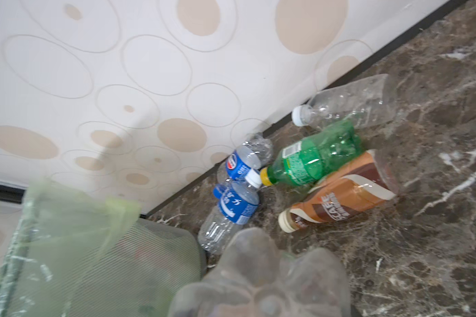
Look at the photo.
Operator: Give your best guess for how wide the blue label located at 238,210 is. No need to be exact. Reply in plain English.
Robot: roughly 43 mm
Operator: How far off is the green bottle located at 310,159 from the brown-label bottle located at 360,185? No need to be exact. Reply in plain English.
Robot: It's about 83 mm.
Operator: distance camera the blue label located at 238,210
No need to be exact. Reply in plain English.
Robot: I'd say 392 mm.
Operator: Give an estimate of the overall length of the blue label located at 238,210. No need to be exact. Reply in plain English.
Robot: That's around 61 mm.
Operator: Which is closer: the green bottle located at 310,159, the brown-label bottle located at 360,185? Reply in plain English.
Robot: The brown-label bottle is nearer the lens.
